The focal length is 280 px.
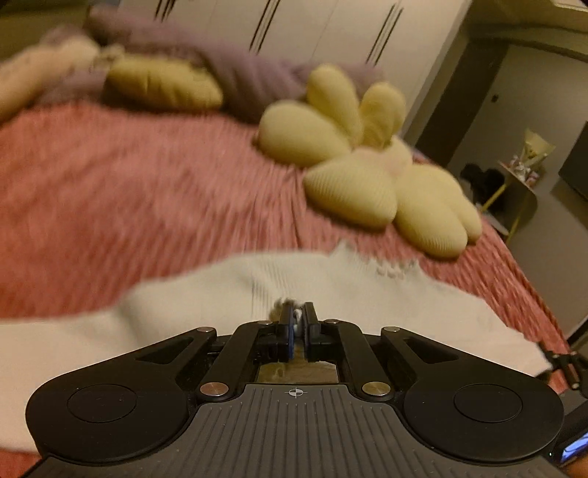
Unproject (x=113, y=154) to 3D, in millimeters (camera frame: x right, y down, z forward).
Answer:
(-258, -125, 316)

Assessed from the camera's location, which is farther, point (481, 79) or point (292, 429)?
point (481, 79)

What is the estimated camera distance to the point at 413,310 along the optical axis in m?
0.283

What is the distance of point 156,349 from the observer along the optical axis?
77mm

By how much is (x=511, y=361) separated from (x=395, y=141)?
608 millimetres

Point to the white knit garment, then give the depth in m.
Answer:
(183, 316), 0.178 m

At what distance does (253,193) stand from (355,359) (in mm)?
313

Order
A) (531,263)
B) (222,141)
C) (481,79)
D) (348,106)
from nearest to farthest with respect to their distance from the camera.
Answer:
(222,141), (348,106), (531,263), (481,79)

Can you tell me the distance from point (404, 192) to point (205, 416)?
44.9 cm

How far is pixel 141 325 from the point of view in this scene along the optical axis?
16.2 centimetres

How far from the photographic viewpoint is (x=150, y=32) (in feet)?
1.773

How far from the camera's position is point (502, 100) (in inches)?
75.07

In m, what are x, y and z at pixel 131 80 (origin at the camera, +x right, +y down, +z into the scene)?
(-0.330, -0.327, 0.409)

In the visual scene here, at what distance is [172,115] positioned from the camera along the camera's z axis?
1.581ft

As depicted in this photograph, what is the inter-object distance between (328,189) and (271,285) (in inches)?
7.19

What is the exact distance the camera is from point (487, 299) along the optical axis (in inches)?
14.03

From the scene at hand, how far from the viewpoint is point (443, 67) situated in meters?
2.690

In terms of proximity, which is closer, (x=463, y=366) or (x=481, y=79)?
(x=463, y=366)
